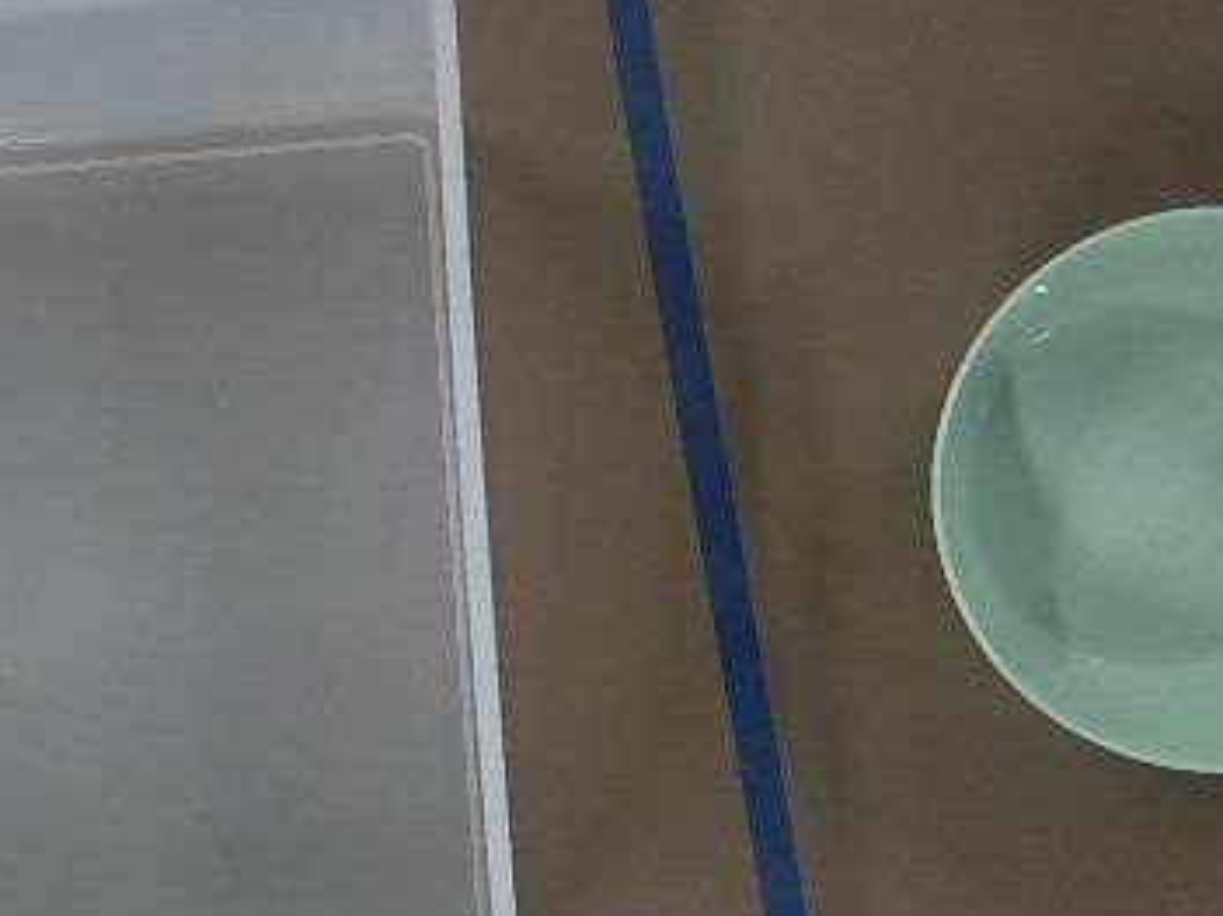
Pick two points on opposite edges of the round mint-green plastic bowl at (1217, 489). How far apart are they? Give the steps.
True span ≈ 12.1 cm
Edge pixels: (1221, 207), (1221, 774)
Apparent span = 774 - 207 = 567 px
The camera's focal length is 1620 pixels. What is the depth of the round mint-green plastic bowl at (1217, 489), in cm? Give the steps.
Depth = focal length · true span / apparent span = 1620 · 12.1 / 567 = 34.6 cm
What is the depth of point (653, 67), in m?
0.393
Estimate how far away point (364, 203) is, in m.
0.397
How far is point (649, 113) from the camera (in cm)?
39.3
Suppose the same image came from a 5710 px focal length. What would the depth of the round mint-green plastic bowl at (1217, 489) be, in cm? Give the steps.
Depth = focal length · true span / apparent span = 5710 · 12.1 / 567 = 121.9 cm
